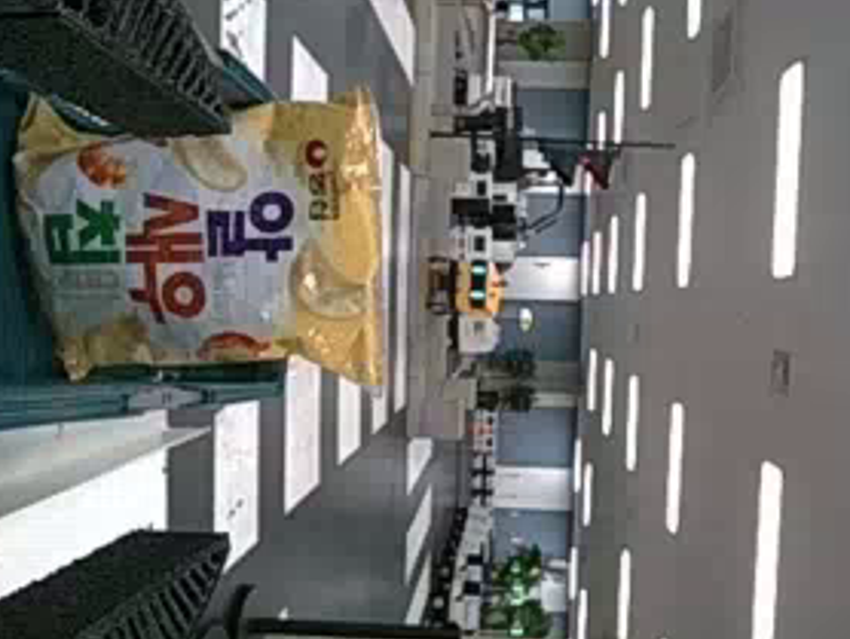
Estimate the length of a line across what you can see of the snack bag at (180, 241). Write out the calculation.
Physical size ≈ 21.3 cm
Edges: (30, 244), (378, 238)
Size in the image = √((378 − 30)² + (244 − 238)²) = 348 px
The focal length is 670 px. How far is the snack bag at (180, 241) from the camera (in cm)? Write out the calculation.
Distance = focal length × physical size / size in the image = 670 × 21.3 / 348 = 41.0 cm
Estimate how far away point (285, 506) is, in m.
3.170
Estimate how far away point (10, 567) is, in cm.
43.3
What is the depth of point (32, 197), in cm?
40.0
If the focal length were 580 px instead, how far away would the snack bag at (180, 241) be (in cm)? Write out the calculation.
Distance = focal length × physical size / size in the image = 580 × 21.3 / 348 = 35.5 cm
